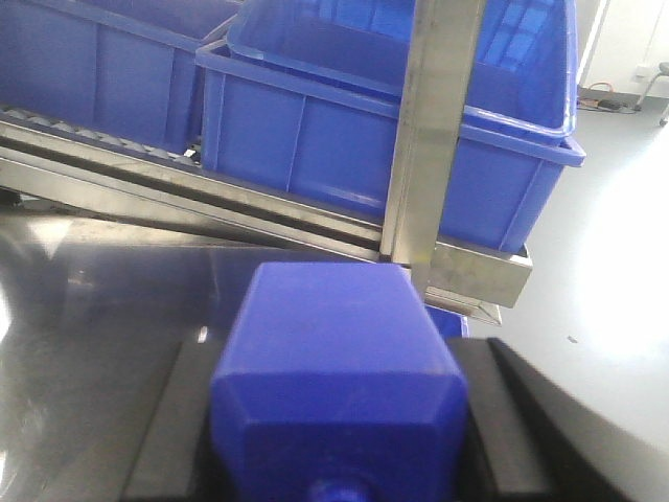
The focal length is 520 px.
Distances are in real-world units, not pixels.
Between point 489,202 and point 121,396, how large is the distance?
44.5 cm

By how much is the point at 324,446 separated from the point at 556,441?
0.035m

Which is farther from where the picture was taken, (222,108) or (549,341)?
(549,341)

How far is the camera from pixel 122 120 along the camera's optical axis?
710 mm

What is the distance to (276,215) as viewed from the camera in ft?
2.148

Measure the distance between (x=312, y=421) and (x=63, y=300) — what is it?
0.504m

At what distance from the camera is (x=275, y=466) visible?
8.0cm

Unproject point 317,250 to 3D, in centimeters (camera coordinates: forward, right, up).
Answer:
(62.8, -2.1, -2.1)

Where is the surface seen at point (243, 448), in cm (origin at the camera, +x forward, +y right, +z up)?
(7.6, -1.3, -3.2)

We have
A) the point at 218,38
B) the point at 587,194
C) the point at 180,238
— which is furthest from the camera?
the point at 587,194

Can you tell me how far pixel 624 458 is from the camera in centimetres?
7.0

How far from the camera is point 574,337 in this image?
1.538m

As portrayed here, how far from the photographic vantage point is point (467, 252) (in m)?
0.629

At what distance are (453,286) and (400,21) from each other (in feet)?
1.456

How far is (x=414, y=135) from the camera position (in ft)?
1.759

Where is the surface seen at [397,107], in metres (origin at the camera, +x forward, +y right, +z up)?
(0.581, 0.070, 0.141)

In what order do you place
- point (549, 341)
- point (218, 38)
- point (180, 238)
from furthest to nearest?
point (549, 341), point (218, 38), point (180, 238)

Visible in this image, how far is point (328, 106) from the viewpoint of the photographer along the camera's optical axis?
60.5 centimetres

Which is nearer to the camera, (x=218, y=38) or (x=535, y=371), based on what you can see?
(x=535, y=371)

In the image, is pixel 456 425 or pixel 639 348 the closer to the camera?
pixel 456 425

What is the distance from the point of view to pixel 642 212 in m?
2.238

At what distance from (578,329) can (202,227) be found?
1.325 m

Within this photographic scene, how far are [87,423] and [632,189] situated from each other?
2608 mm
